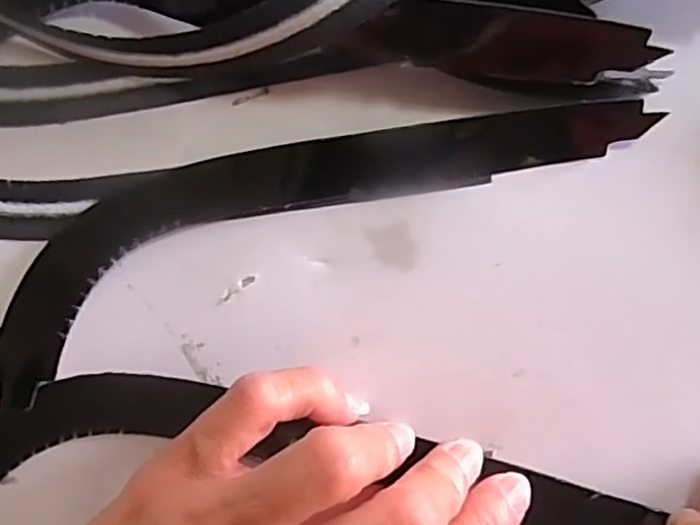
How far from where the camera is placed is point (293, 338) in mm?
191

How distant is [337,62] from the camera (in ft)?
0.63

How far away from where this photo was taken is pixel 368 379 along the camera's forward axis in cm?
19.1

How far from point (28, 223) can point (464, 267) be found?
0.431ft

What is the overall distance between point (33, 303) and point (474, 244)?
132 mm

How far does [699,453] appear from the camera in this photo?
0.19m

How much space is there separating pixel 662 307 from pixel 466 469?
0.255ft

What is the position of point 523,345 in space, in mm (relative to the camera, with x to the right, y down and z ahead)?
(52, 25, 189)

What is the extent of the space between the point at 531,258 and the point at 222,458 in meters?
0.10

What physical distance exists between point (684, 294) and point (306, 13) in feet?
0.45

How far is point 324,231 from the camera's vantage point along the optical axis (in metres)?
0.19

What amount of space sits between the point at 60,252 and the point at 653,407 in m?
0.18

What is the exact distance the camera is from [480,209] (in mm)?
190

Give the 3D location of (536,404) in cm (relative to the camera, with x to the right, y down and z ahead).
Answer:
(5.6, 4.2, 18.8)

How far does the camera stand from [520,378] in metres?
0.19

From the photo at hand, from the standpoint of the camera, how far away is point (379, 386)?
7.54 inches

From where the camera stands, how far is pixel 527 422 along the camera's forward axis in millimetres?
188

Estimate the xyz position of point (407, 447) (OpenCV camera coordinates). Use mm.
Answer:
(17, 53, 183)
